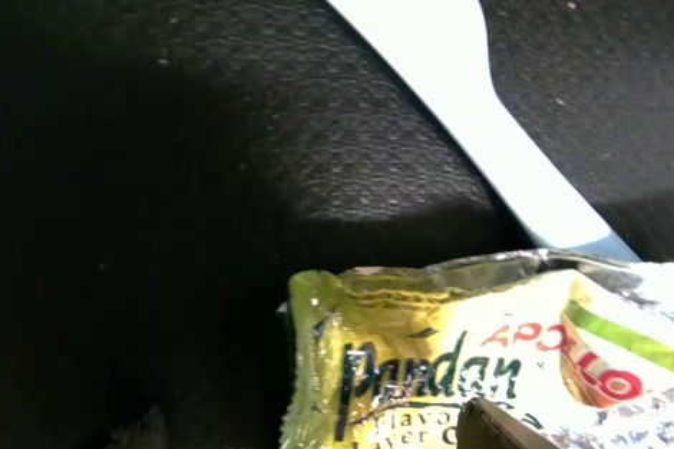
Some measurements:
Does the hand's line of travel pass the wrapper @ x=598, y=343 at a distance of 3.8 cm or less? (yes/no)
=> no
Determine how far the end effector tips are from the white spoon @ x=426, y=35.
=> roughly 8.3 cm
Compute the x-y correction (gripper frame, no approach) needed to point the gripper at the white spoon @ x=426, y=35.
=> 2.4 cm right, 7.2 cm up
